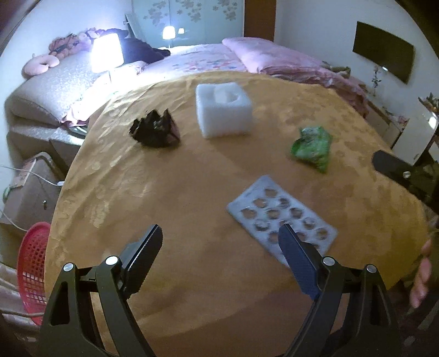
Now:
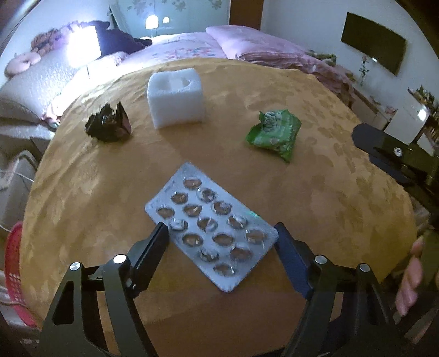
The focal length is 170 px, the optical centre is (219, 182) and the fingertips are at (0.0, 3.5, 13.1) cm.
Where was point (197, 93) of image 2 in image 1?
[247, 108]
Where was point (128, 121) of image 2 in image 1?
[176, 128]
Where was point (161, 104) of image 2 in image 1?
[212, 115]
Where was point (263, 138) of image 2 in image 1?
[304, 151]
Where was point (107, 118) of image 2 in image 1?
[158, 124]
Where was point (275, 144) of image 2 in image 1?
[314, 156]
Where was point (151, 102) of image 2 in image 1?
[201, 112]
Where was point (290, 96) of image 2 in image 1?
[317, 111]
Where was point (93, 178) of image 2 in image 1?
[144, 182]
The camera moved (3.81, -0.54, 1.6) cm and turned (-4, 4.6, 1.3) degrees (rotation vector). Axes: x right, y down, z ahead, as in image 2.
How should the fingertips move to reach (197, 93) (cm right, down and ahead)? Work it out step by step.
Match in image 1: (247, 108)
Lens distortion: too large to triangulate
Depth ≈ 15.7 cm
Right of the camera ≈ -2.3 cm
Down from the camera ≈ -9.2 cm
Offset = (right, down, depth) - fingertips = (-2.3, -9.2, 15.7) - (0.0, 3.5, 13.1) = (-2.3, -12.7, 2.6) cm
Would closing now pinch that exact spot? no
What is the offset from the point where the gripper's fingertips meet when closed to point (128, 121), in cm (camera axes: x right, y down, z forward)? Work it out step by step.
Match in image 1: (176, 128)
Lens distortion: too large to triangulate
Depth ≈ 17.0 cm
Right of the camera ≈ -10.7 cm
Down from the camera ≈ -7.2 cm
Offset = (right, down, depth) - fingertips = (-10.7, -7.2, 17.0) - (0.0, 3.5, 13.1) = (-10.7, -10.7, 3.9) cm
Would closing now pinch that exact spot? no
